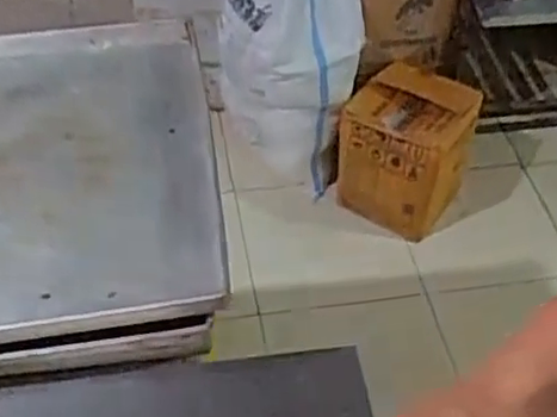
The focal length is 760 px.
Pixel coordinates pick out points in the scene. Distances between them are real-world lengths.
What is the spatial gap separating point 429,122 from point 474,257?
0.365m

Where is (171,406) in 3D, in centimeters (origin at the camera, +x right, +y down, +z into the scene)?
(-9.0, 16.8, 64.0)

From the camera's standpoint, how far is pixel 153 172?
2.676ft

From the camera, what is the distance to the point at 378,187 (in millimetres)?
1992

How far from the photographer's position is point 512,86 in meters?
2.198

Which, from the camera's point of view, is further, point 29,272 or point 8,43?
point 8,43

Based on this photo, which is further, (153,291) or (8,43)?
(8,43)

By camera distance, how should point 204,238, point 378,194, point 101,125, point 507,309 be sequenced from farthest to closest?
point 378,194 > point 507,309 > point 101,125 > point 204,238

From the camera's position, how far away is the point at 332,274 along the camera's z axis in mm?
1859

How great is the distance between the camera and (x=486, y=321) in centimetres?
180.2

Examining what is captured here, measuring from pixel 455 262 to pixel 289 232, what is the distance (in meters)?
0.460

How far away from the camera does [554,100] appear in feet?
7.470

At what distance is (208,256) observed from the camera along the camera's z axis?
2.305ft

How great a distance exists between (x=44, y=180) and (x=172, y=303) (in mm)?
234

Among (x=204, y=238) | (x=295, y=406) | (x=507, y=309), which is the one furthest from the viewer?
(x=507, y=309)

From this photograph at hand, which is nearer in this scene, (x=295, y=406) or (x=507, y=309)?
(x=295, y=406)

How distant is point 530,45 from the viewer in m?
2.094

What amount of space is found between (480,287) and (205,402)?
133.4 cm

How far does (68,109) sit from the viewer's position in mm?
894

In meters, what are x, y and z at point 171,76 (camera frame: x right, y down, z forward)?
(-0.126, -0.155, 0.928)

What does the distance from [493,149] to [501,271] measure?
0.484 metres

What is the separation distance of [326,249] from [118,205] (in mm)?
1264

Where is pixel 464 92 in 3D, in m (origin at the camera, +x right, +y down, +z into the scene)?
(0.475, -0.294, 1.946)
